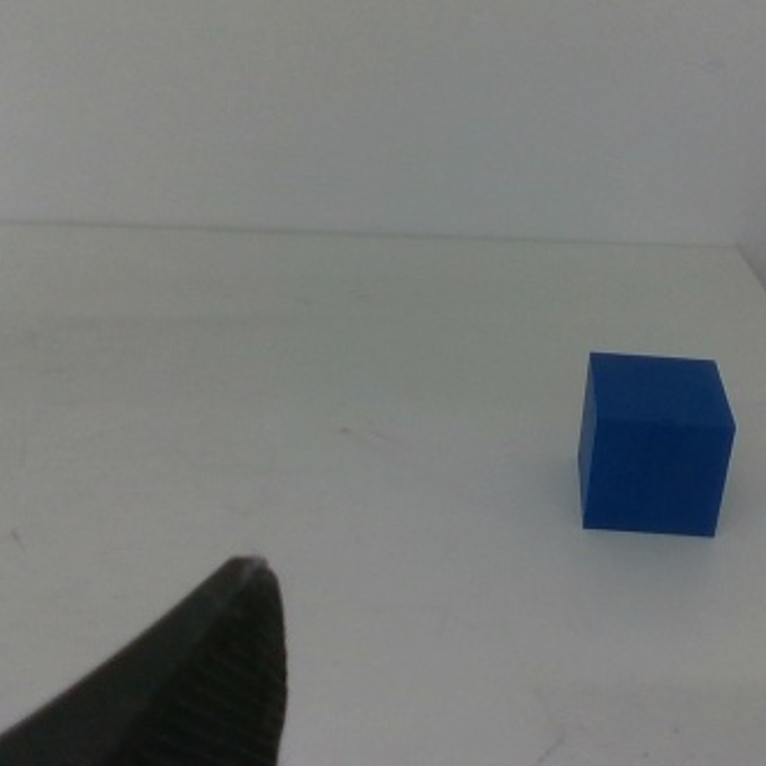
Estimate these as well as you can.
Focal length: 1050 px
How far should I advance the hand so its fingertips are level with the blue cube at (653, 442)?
The approach depth from the fingertips to the blue cube at (653, 442) is about 0.237 m.
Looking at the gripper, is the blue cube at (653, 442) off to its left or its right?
The side of the gripper that the blue cube at (653, 442) is on is the right.
